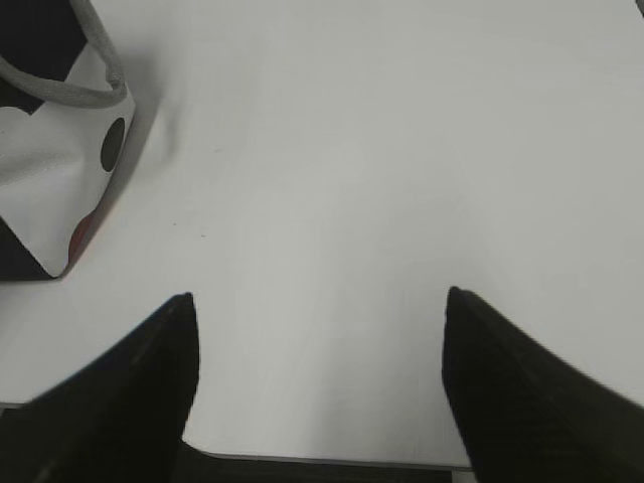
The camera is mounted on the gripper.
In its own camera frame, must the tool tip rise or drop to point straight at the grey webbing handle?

Go up to aim at the grey webbing handle.

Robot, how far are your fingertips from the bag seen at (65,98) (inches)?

Approximately 12.0 in.

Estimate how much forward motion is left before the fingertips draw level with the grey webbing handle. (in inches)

Approx. 9.6 in.

